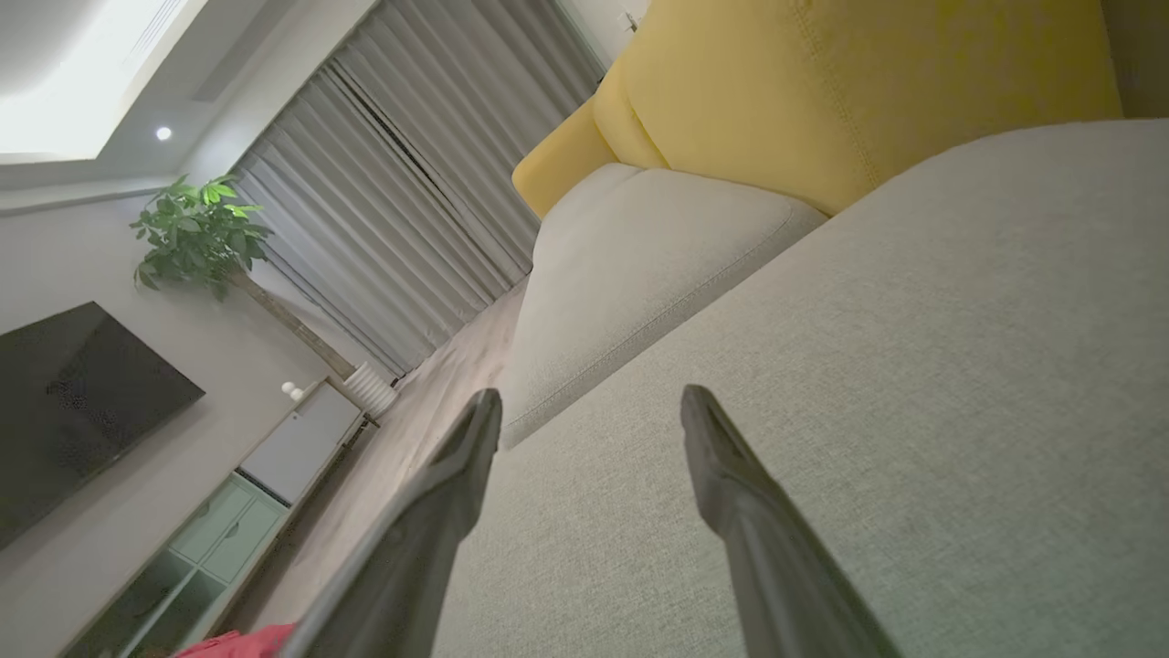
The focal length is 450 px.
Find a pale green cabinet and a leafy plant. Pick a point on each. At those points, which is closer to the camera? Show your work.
Pale green cabinet: at (238, 511), depth ~ 199.2 cm
Leafy plant: at (196, 233), depth ~ 263.6 cm
Compare the depths: 199.2 < 263.6
Closer: pale green cabinet
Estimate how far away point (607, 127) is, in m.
2.110
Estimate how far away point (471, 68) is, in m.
3.081
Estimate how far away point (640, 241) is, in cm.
78.2
